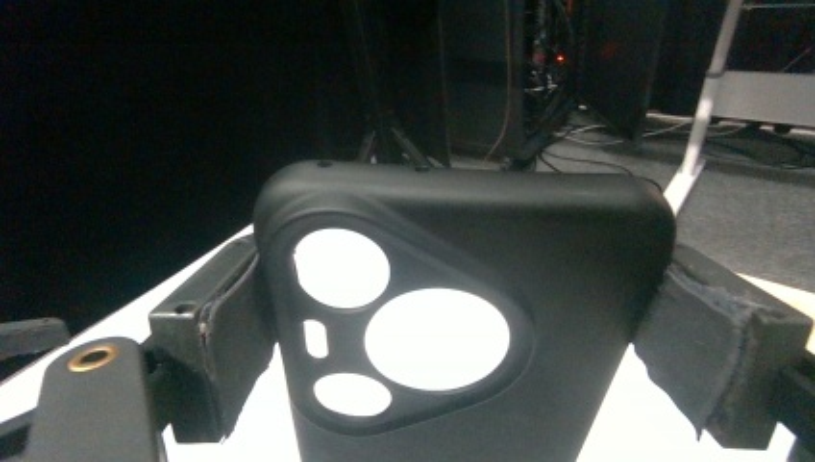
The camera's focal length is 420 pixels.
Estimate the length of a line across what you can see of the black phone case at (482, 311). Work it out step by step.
Real span ≈ 7.3 cm
Edge pixels: (275, 311), (641, 311)
Span in pixels = 641 − 275 = 366 px
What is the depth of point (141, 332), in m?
0.435
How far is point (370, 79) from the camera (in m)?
1.453
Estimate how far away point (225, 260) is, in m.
0.083
